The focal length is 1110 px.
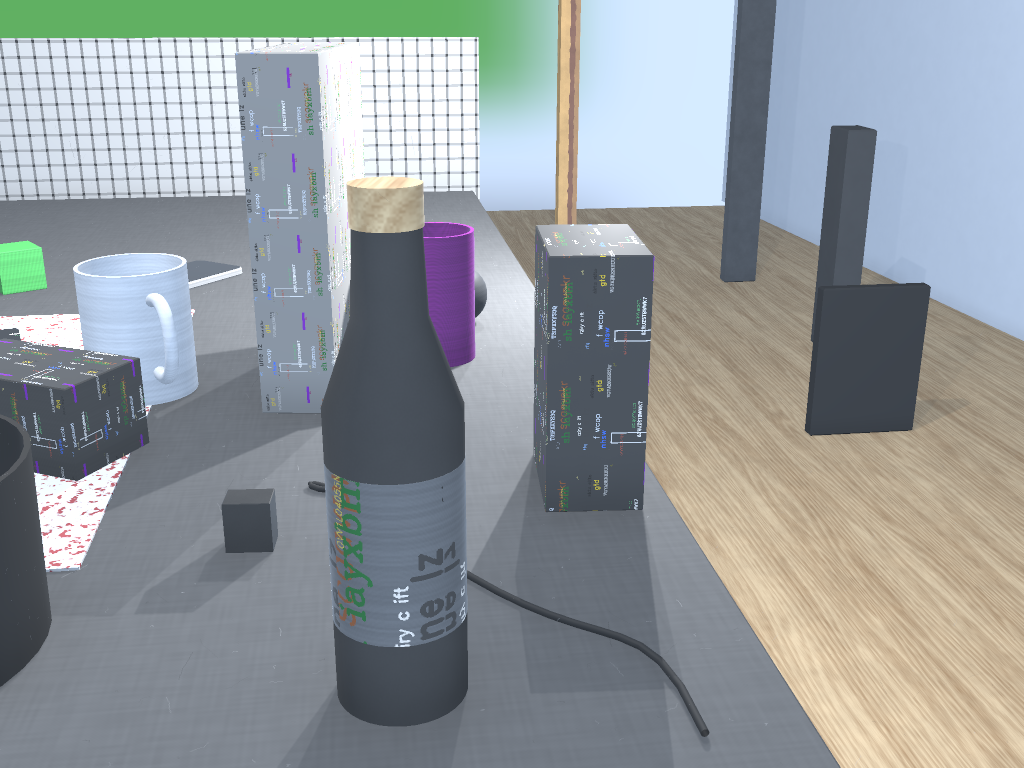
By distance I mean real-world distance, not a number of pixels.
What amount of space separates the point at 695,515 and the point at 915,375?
753mm

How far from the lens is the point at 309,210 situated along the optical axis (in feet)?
2.60

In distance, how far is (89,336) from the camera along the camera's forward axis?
84.2 centimetres

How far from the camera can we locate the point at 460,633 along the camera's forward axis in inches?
19.15

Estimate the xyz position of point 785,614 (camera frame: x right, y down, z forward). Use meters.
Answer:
(0.460, 0.387, 1.860)

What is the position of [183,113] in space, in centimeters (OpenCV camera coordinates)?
(-50.9, -41.9, 171.4)

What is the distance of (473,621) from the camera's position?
56.3cm

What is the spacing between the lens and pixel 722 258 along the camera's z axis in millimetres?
4032

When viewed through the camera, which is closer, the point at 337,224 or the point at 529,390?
the point at 337,224

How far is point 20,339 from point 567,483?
0.60 metres

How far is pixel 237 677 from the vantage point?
0.52 m

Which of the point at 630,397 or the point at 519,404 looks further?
the point at 519,404

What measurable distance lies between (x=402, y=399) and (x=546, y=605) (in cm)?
18.9

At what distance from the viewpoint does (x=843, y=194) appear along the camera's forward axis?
3073 mm

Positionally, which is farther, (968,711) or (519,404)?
(968,711)

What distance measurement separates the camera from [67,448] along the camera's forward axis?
2.340 feet

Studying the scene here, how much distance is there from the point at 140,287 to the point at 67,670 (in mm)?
373

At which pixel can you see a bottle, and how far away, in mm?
(395, 476), 442 mm
